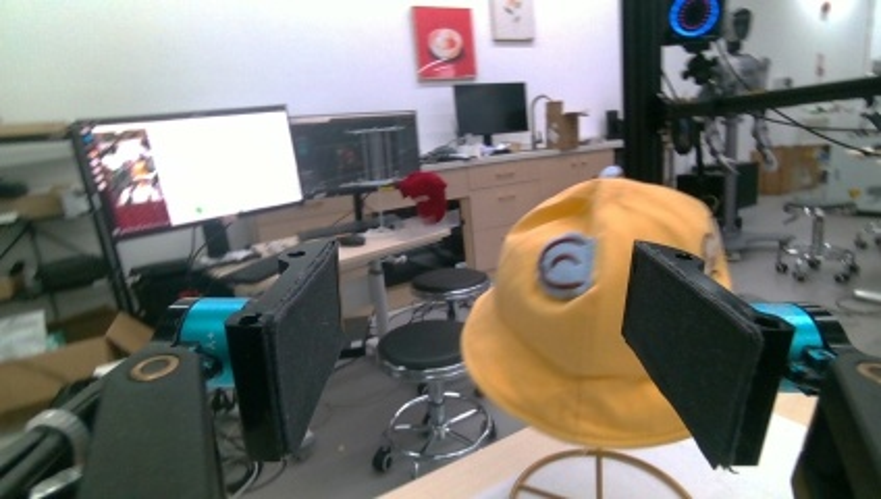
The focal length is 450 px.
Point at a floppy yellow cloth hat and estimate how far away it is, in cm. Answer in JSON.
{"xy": [551, 362], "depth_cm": 27.7}
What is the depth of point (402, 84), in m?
3.197
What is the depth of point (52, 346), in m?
1.944
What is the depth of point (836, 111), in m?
3.655
